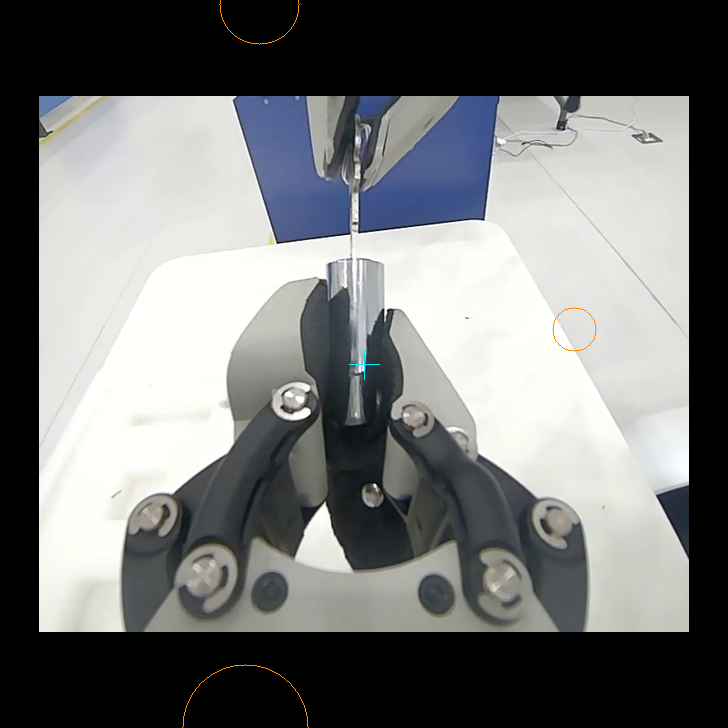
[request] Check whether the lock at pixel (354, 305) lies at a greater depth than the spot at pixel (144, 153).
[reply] No
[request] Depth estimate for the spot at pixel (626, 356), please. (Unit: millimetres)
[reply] About 1179 mm from the camera.
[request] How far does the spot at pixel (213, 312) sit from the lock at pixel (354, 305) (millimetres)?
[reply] Roughly 501 mm in a straight line.
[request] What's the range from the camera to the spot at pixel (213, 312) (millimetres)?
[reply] Approximately 565 mm.
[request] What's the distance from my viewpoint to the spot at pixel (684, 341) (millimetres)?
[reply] Around 1191 mm.
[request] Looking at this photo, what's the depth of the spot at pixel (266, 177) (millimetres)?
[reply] Around 641 mm.
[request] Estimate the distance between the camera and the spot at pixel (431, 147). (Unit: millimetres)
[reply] I'd estimate 600 mm.
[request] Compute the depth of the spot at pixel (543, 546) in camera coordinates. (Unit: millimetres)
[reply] I'd say 72 mm.
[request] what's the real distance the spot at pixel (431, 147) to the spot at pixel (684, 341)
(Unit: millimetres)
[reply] 1101 mm or so.
